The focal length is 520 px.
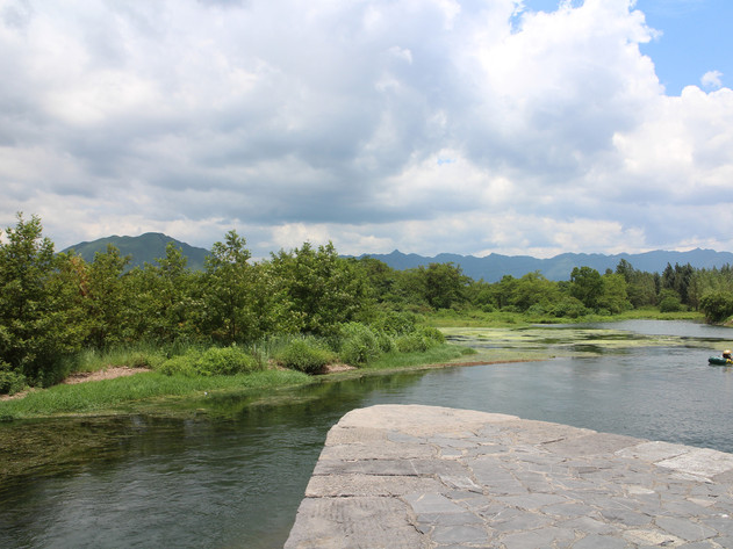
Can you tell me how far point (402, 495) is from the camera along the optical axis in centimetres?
535

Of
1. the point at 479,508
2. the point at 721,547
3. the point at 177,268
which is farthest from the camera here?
the point at 177,268

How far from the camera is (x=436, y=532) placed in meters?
4.46

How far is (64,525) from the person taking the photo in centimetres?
607

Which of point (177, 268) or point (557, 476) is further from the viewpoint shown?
point (177, 268)

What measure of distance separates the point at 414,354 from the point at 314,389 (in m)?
9.66

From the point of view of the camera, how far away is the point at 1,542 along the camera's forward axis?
5.64m

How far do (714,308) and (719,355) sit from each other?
53771 millimetres

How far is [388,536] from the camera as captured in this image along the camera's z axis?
440 centimetres

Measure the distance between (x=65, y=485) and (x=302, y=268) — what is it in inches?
709

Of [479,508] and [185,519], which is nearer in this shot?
[479,508]

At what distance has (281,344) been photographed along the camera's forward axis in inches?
839

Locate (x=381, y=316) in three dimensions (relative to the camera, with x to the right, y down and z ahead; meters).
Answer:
(0.87, 2.43, 29.78)

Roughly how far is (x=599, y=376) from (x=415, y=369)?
7458 millimetres

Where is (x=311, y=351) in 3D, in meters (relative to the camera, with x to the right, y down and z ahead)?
(-2.17, 3.06, 20.49)

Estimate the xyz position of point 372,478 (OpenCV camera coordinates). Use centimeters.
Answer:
(6, 232, 585)

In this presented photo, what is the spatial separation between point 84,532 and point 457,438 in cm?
495

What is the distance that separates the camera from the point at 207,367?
1728 centimetres

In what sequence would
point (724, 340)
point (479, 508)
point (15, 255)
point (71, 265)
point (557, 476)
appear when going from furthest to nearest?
point (724, 340) → point (71, 265) → point (15, 255) → point (557, 476) → point (479, 508)

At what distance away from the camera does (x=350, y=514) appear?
4901mm

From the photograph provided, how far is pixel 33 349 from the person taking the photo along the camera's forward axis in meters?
14.0

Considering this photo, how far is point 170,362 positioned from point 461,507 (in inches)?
550

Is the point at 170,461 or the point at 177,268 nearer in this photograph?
the point at 170,461
